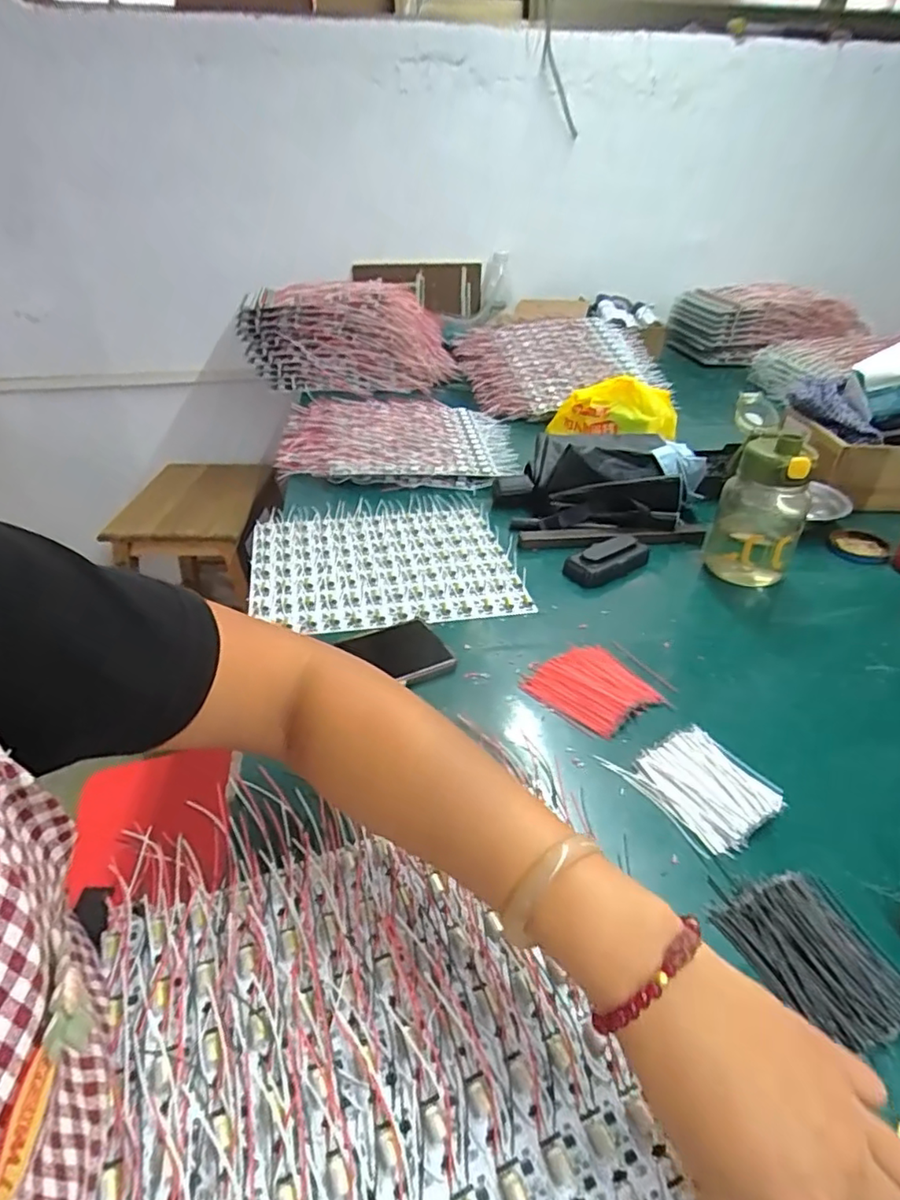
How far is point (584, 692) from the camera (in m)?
0.528
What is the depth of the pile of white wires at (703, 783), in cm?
44.7
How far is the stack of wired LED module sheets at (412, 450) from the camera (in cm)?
99.0
